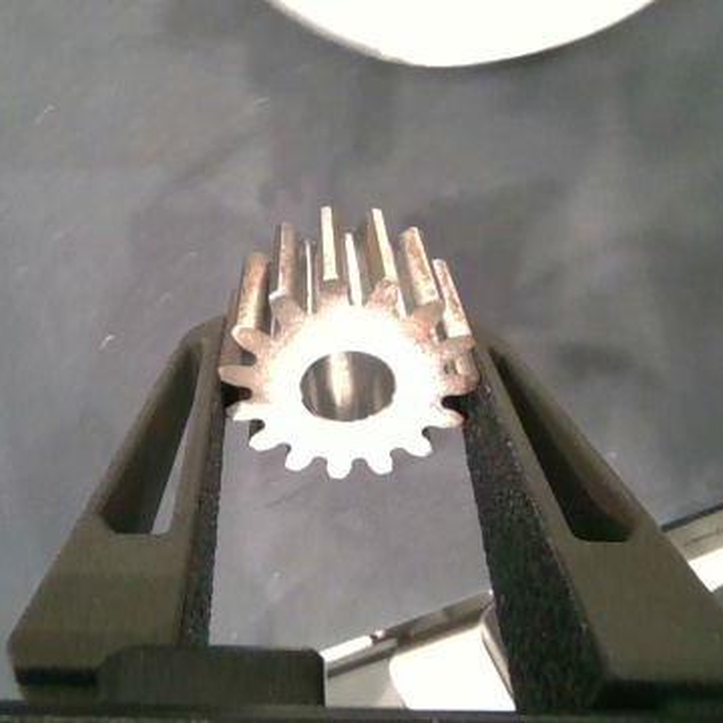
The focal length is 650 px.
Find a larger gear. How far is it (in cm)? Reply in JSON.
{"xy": [350, 354], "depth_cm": 10.9}
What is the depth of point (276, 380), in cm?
10.4
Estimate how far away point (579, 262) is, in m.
0.18
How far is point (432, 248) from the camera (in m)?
0.18
